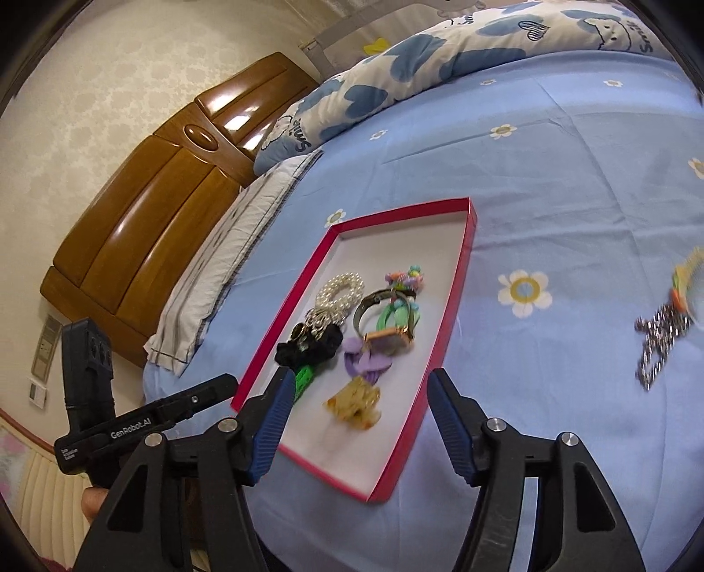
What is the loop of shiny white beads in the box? A pearl-like beaded bracelet or hair tie
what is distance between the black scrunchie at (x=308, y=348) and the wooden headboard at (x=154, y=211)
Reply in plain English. Roughly 938 mm in a straight line.
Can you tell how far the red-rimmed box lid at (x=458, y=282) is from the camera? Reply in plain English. Roughly 215 mm.
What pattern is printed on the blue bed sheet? It has scattered white daisy-like flowers with yellow centres.
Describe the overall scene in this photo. A gripper is held over a bed in a bedroom, with bedding and a headboard in the background. A shallow open box on the bed holds a jumble of small accessories, including hair ties and a watch. A few more accessories lie on the sheet off to the right.
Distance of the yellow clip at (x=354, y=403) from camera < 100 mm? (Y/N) N
